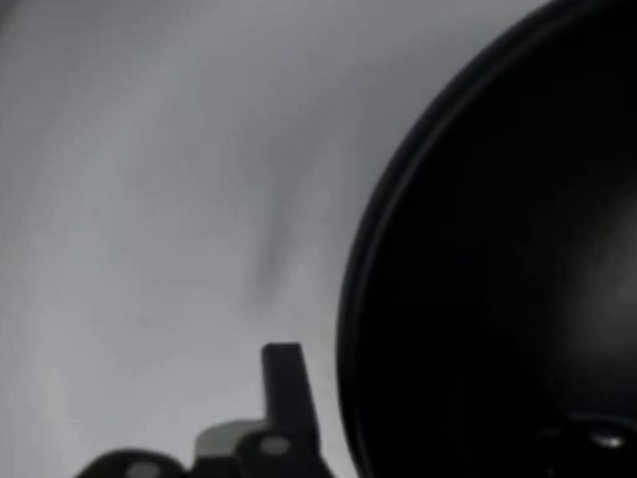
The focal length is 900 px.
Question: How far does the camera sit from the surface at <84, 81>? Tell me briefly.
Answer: Approximately 0.185 m.

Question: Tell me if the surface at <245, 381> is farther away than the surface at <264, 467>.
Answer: Yep

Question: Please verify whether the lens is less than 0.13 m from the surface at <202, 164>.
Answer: Nope

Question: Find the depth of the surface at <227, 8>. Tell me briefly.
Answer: Around 0.186 m.

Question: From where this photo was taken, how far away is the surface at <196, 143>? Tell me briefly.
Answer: 0.193 m.

